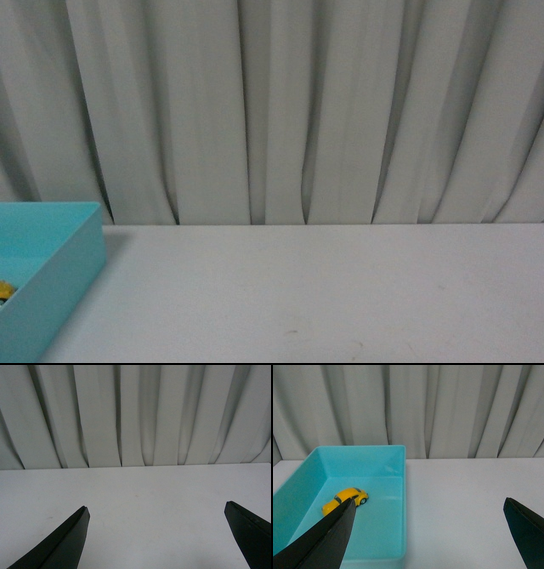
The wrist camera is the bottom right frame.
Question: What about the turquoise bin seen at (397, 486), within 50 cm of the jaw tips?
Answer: yes

